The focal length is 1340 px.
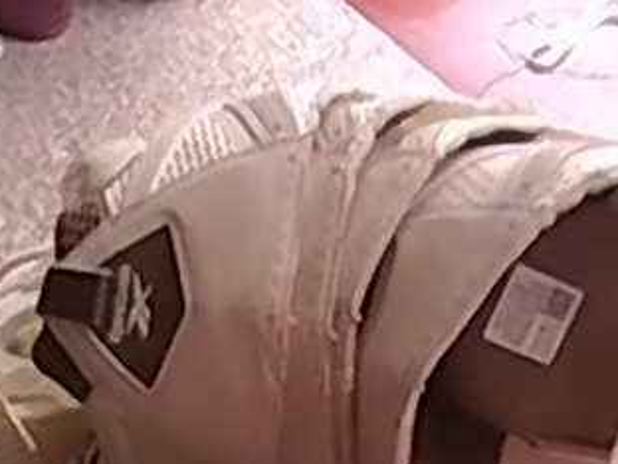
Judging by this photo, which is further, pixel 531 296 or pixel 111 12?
pixel 111 12

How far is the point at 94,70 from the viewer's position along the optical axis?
1.47 meters

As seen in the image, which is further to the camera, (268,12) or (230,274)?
(268,12)

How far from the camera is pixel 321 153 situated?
39.8 cm

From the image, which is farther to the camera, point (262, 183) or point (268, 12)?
point (268, 12)

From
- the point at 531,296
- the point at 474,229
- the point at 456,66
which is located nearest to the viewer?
the point at 474,229

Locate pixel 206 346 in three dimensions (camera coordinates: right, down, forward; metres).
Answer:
(-0.028, 0.032, 0.371)

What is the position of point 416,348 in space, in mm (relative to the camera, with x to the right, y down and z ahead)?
(29, 32, 364)

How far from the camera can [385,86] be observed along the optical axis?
146.0 centimetres

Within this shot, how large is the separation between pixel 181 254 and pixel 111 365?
3.8 cm

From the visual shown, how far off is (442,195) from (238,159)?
61 millimetres

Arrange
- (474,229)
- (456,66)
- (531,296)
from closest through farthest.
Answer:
(474,229) → (531,296) → (456,66)

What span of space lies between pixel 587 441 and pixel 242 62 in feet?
3.54

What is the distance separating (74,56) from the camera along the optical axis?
1497 millimetres

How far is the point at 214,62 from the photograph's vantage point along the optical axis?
1458mm

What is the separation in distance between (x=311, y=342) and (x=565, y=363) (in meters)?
0.10

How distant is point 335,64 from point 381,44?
0.186ft

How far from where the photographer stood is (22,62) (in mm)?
1500

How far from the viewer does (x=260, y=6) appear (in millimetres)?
1536

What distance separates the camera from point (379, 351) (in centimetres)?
37.1

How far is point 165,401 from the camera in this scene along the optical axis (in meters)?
0.38

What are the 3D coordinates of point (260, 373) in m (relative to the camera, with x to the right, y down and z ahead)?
(-0.013, 0.039, 0.373)
